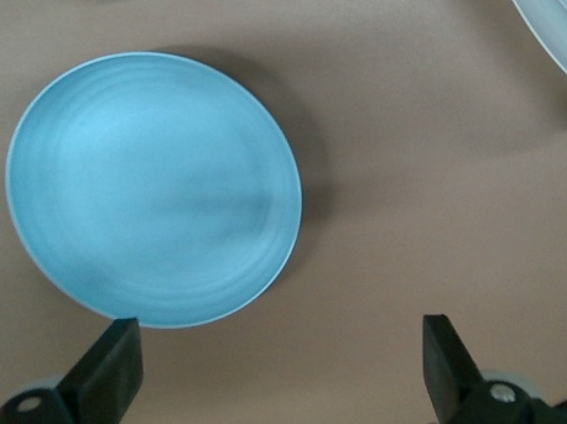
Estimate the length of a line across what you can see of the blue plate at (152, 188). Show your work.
Physical span ~ 20.3 cm
Edge pixels: (8, 154), (299, 224)
Apparent span = sqrt((299 - 8)**2 + (224 - 154)**2) = 299 px
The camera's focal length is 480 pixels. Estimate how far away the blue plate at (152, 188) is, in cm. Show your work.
Depth = focal length * physical span / apparent span = 480 * 20.3 / 299 = 32.6 cm
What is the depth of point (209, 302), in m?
0.359
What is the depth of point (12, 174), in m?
0.326
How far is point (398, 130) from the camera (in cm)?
33.5
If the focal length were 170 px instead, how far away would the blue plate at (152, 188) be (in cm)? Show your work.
Depth = focal length * physical span / apparent span = 170 * 20.3 / 299 = 11.5 cm
